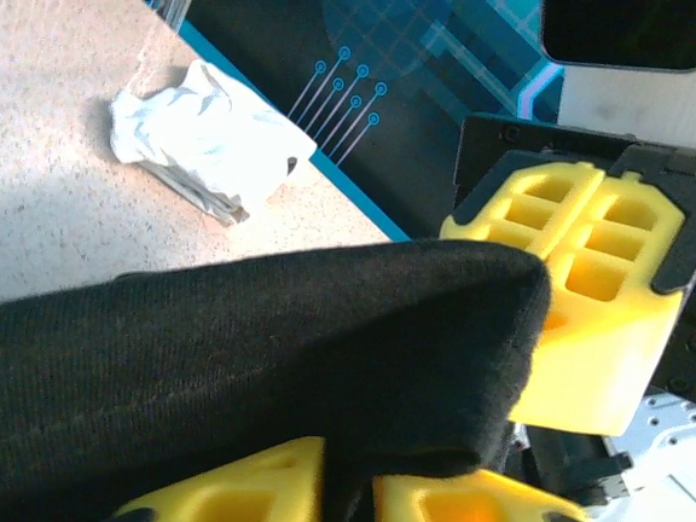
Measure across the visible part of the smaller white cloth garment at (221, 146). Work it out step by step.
True size ≈ 16.8 cm
Edge pixels: (145, 100), (280, 183)
Size in pixels = √((280 - 145)² + (183 - 100)²) = 158 px
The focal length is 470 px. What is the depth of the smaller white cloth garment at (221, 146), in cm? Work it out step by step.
Depth = focal length × true size / size in pixels = 470 × 16.8 / 158 = 50.0 cm
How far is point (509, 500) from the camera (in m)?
0.066
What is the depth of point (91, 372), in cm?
6.9
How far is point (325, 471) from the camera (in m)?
0.086
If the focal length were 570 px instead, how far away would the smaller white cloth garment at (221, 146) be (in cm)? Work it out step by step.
Depth = focal length × true size / size in pixels = 570 × 16.8 / 158 = 60.6 cm
